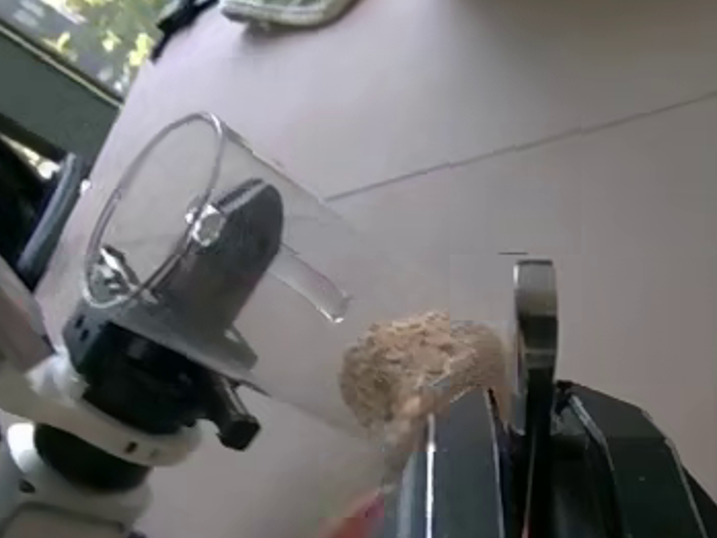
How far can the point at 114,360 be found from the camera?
0.27 m

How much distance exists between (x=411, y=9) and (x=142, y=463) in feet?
0.96

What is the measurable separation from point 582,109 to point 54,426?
21.8cm

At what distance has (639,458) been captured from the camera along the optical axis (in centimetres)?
7.1

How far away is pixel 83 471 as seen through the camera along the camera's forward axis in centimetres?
29.0

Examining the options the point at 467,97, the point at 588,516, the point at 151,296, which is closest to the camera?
the point at 588,516

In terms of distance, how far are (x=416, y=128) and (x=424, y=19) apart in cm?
7.9

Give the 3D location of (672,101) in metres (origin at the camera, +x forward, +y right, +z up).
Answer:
(0.276, 0.107, 0.056)

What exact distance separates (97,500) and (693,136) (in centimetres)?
24.0

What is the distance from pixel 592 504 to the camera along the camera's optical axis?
6.8 cm

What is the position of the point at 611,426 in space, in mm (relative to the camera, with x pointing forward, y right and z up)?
(77, 24, -15)

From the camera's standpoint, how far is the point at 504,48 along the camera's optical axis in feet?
1.22

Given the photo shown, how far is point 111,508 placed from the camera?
301mm

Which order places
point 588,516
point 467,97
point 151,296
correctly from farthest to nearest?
point 467,97, point 151,296, point 588,516

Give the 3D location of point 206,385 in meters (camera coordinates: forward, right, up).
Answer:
(0.289, -0.052, -0.041)

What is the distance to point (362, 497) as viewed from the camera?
284 mm

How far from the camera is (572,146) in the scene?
305mm

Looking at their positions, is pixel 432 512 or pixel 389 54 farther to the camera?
pixel 389 54

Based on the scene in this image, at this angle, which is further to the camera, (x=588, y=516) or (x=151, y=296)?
(x=151, y=296)

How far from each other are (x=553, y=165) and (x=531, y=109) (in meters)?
0.04

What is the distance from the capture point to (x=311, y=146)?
0.49 metres

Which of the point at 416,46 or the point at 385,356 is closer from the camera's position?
the point at 385,356
